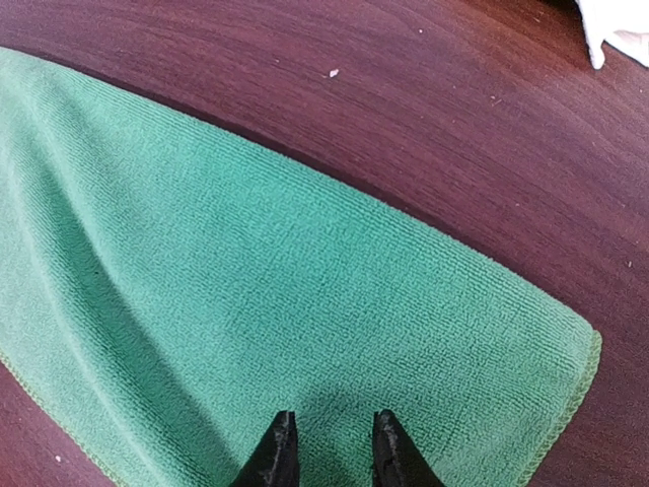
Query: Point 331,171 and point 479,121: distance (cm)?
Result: 6.8 centimetres.
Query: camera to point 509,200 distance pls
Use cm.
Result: 12.3 centimetres.
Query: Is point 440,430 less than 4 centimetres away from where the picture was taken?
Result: Nope.
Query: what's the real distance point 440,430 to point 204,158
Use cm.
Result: 12.8 centimetres.
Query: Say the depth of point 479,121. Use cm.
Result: 13.1 centimetres.
